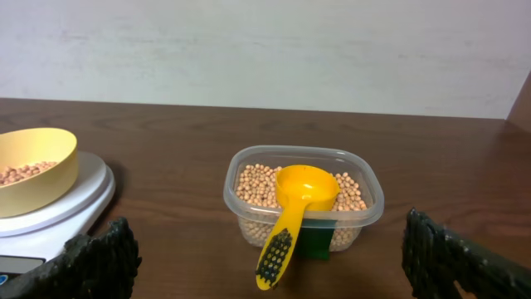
### Q: lateral offset of the bowl @ 41,144 from the end effector's fingertips. Use millimeters.
left by 274 mm

### State whether the yellow scoop @ 307,185 appears left or right of the gripper.
right

### Determine the left-right offset of the scale @ 36,232 from the fingertips. Use millimeters.
left by 231 mm

